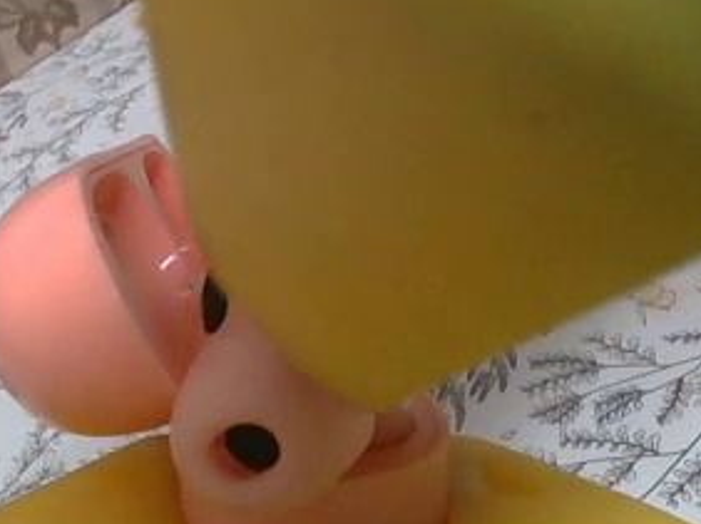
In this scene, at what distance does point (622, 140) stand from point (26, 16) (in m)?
0.615

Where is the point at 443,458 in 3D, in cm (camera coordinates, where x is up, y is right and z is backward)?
(-1.4, 0.7, -7.3)

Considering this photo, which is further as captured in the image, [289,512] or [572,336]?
[572,336]

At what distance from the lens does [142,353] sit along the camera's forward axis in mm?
66

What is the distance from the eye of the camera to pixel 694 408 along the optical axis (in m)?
0.279

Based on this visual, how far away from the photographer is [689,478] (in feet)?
0.865

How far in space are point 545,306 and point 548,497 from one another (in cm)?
4.2

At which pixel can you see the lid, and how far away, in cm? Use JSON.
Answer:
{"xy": [78, 309], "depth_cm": 6.5}

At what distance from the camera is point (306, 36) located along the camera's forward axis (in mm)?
36

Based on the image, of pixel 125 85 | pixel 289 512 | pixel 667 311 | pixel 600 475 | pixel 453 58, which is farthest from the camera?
pixel 125 85

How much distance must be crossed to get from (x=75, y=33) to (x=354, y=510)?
1.976 ft

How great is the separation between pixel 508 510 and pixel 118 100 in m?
0.458

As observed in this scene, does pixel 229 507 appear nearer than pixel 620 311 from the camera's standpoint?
Yes

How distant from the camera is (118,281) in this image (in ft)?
0.216

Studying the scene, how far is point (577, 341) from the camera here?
0.306 m

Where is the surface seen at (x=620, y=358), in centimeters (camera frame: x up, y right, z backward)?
(-2.8, 7.9, -29.7)

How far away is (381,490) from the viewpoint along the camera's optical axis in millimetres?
69

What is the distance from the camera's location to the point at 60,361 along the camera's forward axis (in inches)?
2.65
